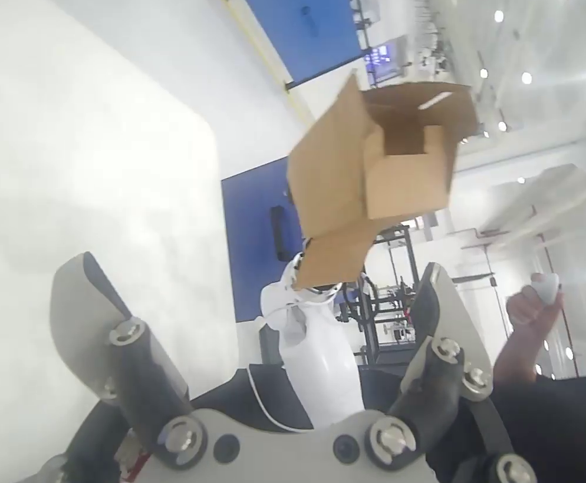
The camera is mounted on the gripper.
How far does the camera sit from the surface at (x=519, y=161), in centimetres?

The surface at (x=519, y=161) sits about 511.6 centimetres away.

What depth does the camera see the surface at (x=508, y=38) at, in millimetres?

4443 millimetres.

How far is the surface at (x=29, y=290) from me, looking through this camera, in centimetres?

Depth: 28.7 centimetres.

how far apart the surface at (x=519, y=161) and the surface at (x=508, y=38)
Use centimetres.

They're about 205.6 centimetres apart.

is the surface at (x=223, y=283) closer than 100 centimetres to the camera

yes

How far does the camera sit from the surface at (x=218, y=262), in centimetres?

I'd say 61.4 centimetres.

